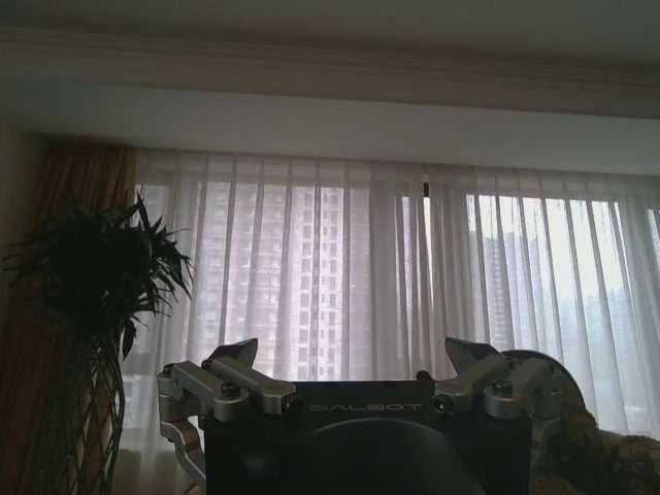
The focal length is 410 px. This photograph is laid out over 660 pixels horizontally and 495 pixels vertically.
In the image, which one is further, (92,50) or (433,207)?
(433,207)

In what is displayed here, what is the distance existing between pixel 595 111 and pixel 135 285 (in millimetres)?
2358

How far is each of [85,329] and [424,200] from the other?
6.967ft

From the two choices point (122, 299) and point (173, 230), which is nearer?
point (122, 299)

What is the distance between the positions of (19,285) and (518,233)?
121.95 inches

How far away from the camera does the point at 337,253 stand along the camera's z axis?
2.639 meters

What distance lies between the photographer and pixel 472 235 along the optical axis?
2.775 metres

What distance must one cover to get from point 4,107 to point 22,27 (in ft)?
1.511

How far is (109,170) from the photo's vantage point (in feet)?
8.187

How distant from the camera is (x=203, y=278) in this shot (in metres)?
2.527

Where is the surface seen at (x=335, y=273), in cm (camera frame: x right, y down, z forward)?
(2.0, 14.5, 260.5)

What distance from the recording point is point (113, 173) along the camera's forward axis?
2492 mm

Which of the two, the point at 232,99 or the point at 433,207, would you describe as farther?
the point at 433,207

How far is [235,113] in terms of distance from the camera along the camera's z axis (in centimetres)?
210.6

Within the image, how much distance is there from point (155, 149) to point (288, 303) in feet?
4.332

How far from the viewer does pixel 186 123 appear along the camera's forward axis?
7.298 ft

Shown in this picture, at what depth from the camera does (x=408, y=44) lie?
75.76 inches

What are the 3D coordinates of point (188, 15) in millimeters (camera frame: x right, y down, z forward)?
(-634, -1031, 1771)

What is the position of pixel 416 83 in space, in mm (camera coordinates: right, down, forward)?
(407, -819, 1978)

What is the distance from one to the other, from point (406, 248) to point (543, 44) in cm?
133.9

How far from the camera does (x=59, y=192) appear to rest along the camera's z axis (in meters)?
2.415
